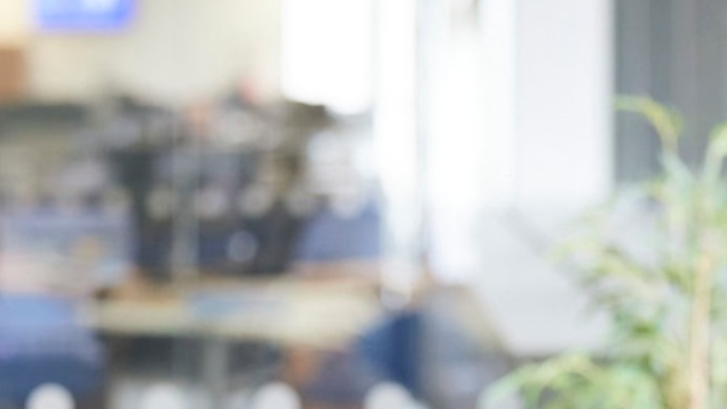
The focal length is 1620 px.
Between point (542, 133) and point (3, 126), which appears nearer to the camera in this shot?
point (3, 126)

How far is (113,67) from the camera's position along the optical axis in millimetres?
4319

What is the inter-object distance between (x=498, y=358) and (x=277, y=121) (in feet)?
2.97

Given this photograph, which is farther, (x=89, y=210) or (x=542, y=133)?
(x=542, y=133)

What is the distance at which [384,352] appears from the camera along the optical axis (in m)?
4.60

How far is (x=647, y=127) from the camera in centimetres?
475

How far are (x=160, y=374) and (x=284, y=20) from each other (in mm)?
1029

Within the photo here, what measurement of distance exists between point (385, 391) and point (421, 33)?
1.02m

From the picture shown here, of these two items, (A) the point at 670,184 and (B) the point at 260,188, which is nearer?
(A) the point at 670,184

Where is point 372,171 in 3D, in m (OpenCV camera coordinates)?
(0.03, -0.09, 4.52)

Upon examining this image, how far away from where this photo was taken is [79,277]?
4359 millimetres

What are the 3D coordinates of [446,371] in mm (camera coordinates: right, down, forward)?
(240, 481, 4675)

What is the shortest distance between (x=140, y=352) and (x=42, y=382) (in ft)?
0.89

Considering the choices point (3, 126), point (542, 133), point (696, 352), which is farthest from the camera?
point (542, 133)

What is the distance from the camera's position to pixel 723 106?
13.0 feet

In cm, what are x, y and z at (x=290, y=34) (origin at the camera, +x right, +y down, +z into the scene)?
(-20, -47, 445)

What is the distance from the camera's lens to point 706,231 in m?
2.55

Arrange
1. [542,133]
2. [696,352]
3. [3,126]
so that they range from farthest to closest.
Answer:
1. [542,133]
2. [3,126]
3. [696,352]

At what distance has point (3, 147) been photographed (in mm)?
4266

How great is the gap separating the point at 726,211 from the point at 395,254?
213 centimetres

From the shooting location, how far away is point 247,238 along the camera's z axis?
450 centimetres

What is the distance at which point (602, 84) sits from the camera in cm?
521

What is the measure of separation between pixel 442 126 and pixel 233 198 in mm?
641
